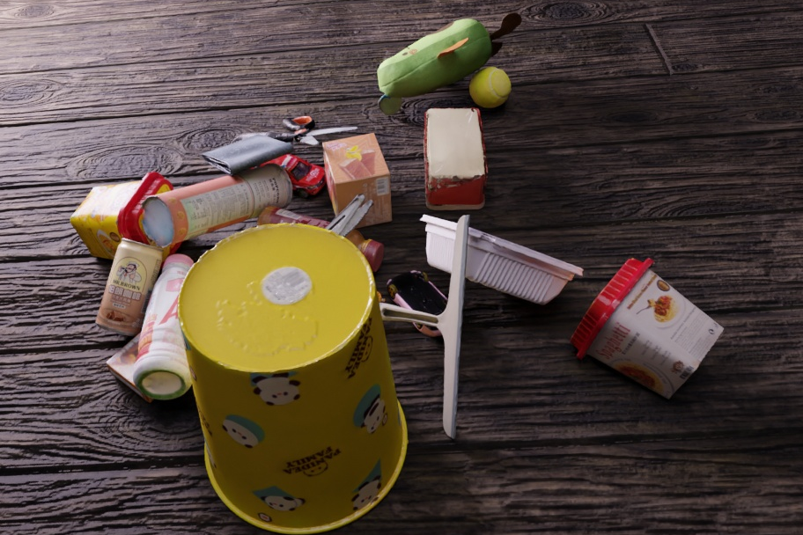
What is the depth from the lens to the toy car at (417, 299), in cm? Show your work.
Opposite edges: (388, 280), (440, 336)
True span across the view: about 9.6 cm
Span in the image = sqrt((440 - 388)^2 + (336 - 280)^2) = 76 px
Focal length: about 810 px
Distance = focal length * true span / span in the image = 810 * 9.6 / 76 = 102.3 cm
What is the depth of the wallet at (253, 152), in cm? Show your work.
Opposite edges: (218, 168), (291, 141)
True span across the view: about 10.9 cm
Span in the image = sqrt((291 - 218)^2 + (168 - 141)^2) = 78 px
Distance = focal length * true span / span in the image = 810 * 10.9 / 78 = 113.2 cm
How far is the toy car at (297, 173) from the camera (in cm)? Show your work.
Opposite edges: (265, 162), (323, 190)
True span across the view: about 9.7 cm
Span in the image = sqrt((323 - 265)^2 + (190 - 162)^2) = 64 px
Distance = focal length * true span / span in the image = 810 * 9.7 / 64 = 122.8 cm
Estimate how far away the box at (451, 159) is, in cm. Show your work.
Opposite edges: (453, 108), (456, 210)
True span across the view: about 14.9 cm
Span in the image = sqrt((456 - 453)^2 + (210 - 108)^2) = 102 px
Distance = focal length * true span / span in the image = 810 * 14.9 / 102 = 118.3 cm
